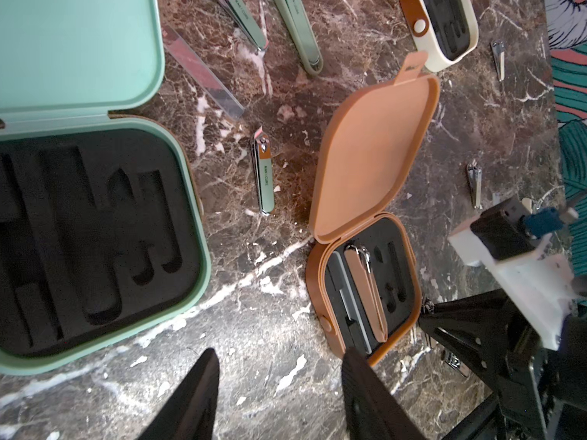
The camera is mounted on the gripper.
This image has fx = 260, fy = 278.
Seen from the camera, of the point at (421, 397) and the point at (18, 412) the further one is the point at (421, 397).
The estimated depth of the point at (328, 329) from the camera is 0.212 meters.
Seen from the camera, the point at (419, 273) lies at a depth of 0.293 meters.
The actual distance between the point at (328, 329) and the point at (18, 412) is close to 0.187 meters.
The estimated depth of the point at (572, 367) from the camera is 0.185 meters.
From the look of it, the point at (2, 39) is 0.098 meters from the camera.
